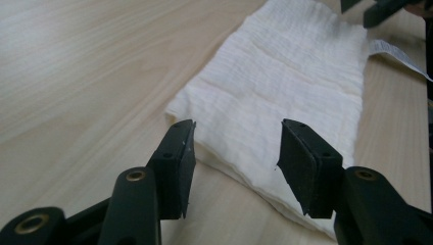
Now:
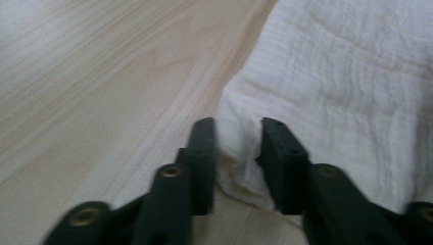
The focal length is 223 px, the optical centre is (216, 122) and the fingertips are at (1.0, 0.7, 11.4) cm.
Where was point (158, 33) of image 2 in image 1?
[145, 49]
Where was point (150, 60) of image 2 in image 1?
[137, 66]
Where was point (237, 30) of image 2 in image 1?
[203, 51]
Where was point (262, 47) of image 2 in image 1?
[215, 59]
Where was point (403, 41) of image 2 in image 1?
[323, 65]
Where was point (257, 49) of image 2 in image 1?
[211, 61]
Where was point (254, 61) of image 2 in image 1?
[208, 68]
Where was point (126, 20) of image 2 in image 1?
[123, 40]
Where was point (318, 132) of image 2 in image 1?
[248, 116]
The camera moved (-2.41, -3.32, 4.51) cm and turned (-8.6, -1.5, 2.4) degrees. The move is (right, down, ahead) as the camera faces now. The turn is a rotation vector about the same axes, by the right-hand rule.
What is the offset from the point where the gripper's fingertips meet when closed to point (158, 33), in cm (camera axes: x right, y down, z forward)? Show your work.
Same point in image 1: (145, 49)
Lens distortion: small
Without the rotation = (145, 49) rotated by (8.6, 1.5, -2.4) degrees = (143, 14)
Shift in y = 14 - 33 = -19 px
Pixels from centre = 14 - 122 = -108 px
Depth = (focal length * move down - pixels from centre * move ahead) / shift = (223 * (-3.32) - (-108) * 4.51) / (-19) = (-740.36 - (-487.08)) / (-19) = -253.28 / (-19) = 13.3 cm
Right of the camera = (x - centre x) * depth / focal length = (158 - 216) * 13.3 / 223 = -3.5 cm
Down from the camera = (y - centre y) * depth / focal length = (33 - 122) * 13.3 / 223 = -5.3 cm
Offset = (right, down, depth) - fingertips = (-3.5, -5.3, 13.3) - (1.0, 0.7, 11.4) = (-4.5, -6.0, 1.9) cm
Would closing now pinch that exact spot? no
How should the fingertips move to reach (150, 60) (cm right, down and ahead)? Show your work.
Same point in image 1: (137, 66)
Lens distortion: small
Without the rotation = (137, 66) rotated by (8.6, 1.5, -2.4) degrees = (137, 33)
Shift in y = 33 - 60 = -27 px
Pixels from centre = 33 - 122 = -89 px
Depth = (focal length * move down - pixels from centre * move ahead) / shift = (223 * (-3.32) - (-89) * 4.51) / (-27) = (-740.36 - (-401.39)) / (-27) = -338.97 / (-27) = 12.6 cm
Right of the camera = (x - centre x) * depth / focal length = (150 - 216) * 12.6 / 223 = -3.7 cm
Down from the camera = (y - centre y) * depth / focal length = (60 - 122) * 12.6 / 223 = -3.5 cm
Offset = (right, down, depth) - fingertips = (-3.7, -3.5, 12.6) - (1.0, 0.7, 11.4) = (-4.7, -4.2, 1.2) cm
Would closing now pinch that exact spot? no
